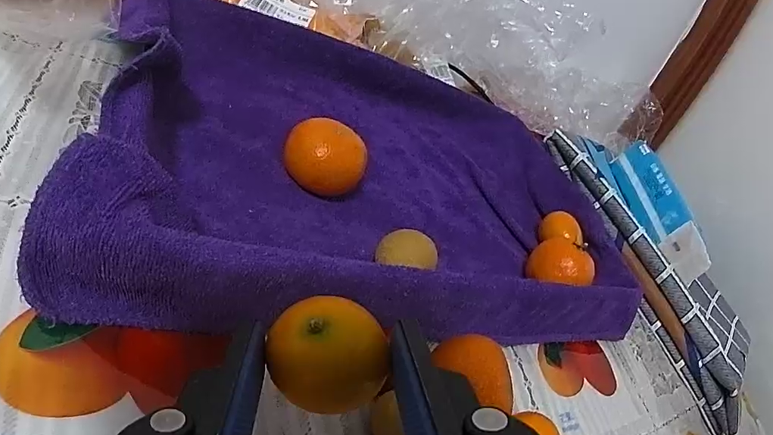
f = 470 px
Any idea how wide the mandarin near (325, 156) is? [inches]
About 1.6 in across.

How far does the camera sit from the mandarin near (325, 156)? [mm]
Estimated at 216 mm.

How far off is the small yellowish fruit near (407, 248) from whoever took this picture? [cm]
The depth is 19.8 cm.

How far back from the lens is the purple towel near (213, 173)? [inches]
8.1 in from the camera.

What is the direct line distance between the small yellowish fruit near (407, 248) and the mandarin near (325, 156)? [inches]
About 2.3 in, straight-line.

